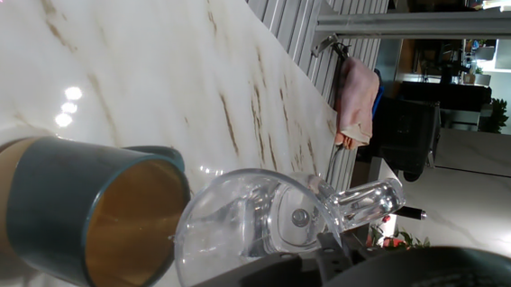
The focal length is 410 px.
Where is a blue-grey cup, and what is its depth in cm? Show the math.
Pixel: (80, 201)
Endpoints: (59, 277), (96, 145)
Apparent span = √((96 − 59)² + (277 − 145)²) = 137 px
True span ≈ 7.4 cm
Distance from the camera = focal length × true span ÷ apparent span = 410 × 7.4 ÷ 137 = 22.1 cm
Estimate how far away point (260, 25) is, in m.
0.526
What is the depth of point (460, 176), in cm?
307.5
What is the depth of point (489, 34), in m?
0.554
